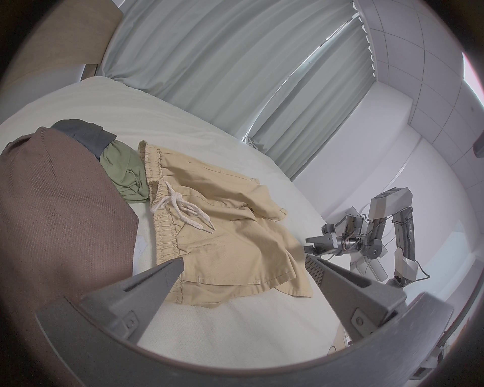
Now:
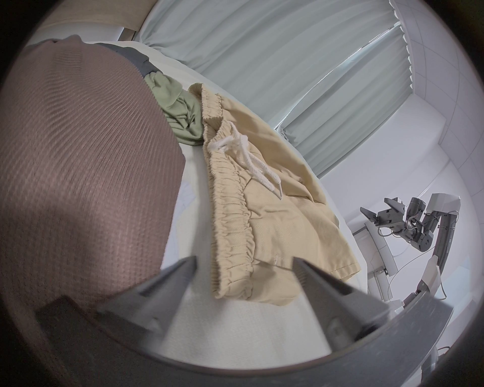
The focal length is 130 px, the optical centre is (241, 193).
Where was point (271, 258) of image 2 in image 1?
[194, 279]
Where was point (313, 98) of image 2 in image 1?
[275, 105]
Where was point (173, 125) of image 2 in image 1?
[127, 192]
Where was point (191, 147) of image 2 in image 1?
[144, 203]
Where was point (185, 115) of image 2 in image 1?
[135, 181]
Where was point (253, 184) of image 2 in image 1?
[186, 227]
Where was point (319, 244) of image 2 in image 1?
[261, 257]
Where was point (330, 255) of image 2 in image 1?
[271, 266]
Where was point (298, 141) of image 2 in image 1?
[267, 148]
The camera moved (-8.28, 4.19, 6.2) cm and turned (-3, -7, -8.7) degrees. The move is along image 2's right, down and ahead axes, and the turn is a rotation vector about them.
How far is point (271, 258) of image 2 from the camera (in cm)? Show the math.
In image 1: (194, 279)
Lens distortion: too large to triangulate
Depth by eye ≈ 9.7 cm
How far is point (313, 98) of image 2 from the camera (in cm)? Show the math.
In image 1: (275, 105)
Lens distortion: too large to triangulate
Depth by eye ≈ 100.7 cm
